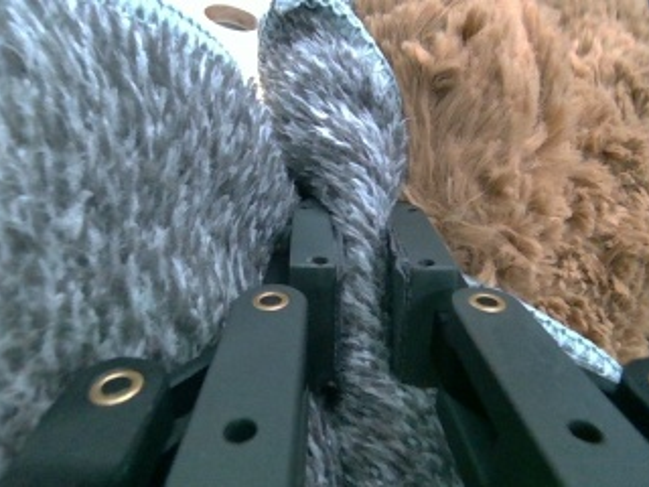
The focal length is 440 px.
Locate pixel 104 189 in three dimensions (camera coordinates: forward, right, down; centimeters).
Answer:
(7.6, -3.8, -0.9)

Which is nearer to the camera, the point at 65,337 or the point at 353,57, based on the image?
the point at 65,337

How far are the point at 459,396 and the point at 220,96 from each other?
2.86 inches

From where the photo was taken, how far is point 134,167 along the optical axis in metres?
0.078

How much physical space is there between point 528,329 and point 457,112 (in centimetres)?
7.3

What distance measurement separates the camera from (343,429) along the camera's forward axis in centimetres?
9.3

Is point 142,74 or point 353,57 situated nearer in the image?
point 142,74

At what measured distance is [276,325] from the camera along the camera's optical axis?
0.069m

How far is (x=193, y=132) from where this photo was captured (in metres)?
0.085

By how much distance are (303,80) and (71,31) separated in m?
0.049

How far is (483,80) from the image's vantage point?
12.0 centimetres

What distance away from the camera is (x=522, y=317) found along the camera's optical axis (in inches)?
2.84

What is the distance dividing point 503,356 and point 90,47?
0.082 meters

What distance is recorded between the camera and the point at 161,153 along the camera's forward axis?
3.18 inches

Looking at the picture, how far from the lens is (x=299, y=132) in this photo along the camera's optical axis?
0.105 metres

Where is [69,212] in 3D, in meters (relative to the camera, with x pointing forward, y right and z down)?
(0.073, -0.042, -0.005)

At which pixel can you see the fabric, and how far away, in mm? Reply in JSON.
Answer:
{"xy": [357, 305], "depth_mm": 94}
